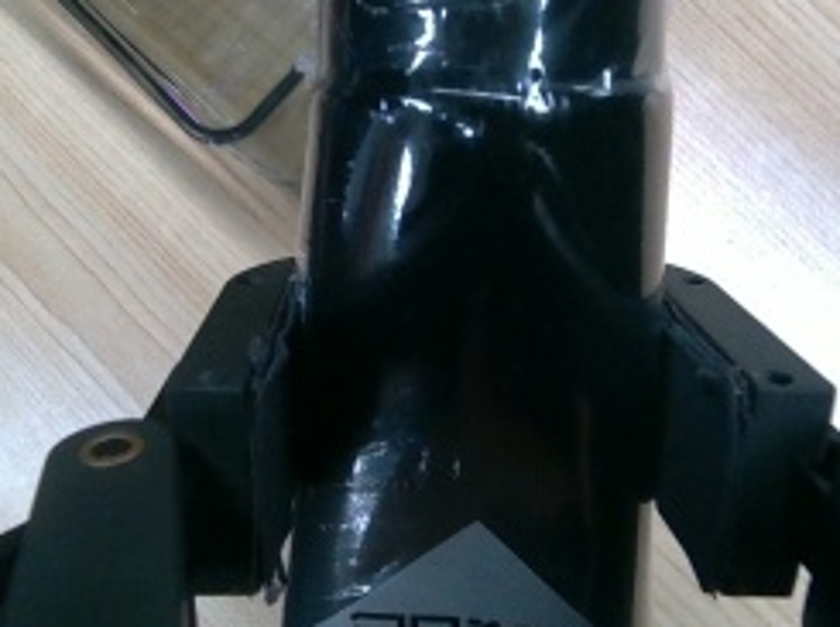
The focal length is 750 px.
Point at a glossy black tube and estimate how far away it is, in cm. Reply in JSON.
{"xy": [474, 429], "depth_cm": 8.0}
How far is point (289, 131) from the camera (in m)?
0.231
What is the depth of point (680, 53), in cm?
21.3
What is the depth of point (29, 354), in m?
0.238
